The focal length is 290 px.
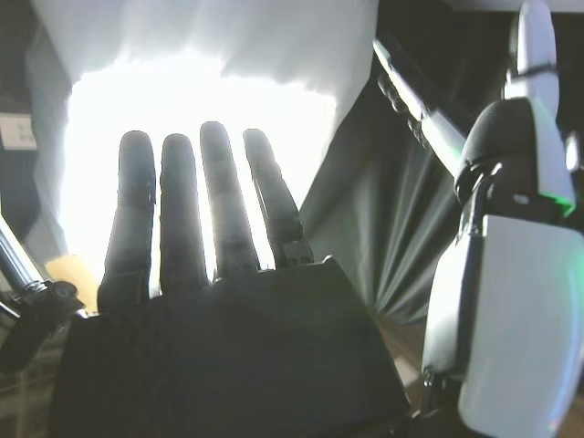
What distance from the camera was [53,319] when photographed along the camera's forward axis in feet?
0.819

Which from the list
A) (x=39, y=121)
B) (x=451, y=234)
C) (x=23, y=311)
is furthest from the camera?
(x=451, y=234)

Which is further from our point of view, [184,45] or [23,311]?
[184,45]

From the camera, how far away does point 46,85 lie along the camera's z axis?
0.411 metres

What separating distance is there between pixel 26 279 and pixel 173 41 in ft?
1.221

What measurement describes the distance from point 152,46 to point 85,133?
0.175 metres

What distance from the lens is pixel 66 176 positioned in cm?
49.2

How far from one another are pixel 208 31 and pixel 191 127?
15.4cm

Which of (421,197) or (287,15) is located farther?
(421,197)

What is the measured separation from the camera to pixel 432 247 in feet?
2.775

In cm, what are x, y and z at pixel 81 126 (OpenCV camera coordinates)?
(-33.2, -15.7, 43.5)

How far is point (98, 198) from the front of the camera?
1.769 feet

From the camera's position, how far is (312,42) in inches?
20.32

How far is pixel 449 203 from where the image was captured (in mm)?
802

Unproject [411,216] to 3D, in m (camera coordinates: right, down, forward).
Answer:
(0.349, -0.033, 0.863)

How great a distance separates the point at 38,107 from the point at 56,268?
0.346 m

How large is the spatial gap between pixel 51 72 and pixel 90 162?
14.3 cm

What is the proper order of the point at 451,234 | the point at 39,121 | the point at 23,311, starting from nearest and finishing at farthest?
the point at 23,311 → the point at 39,121 → the point at 451,234

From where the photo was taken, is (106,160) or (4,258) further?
(106,160)

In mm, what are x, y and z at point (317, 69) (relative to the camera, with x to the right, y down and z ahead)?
(42, -308, 558)

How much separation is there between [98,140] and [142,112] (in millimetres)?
88

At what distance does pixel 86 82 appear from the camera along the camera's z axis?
39.7cm

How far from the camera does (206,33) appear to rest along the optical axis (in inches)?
16.69
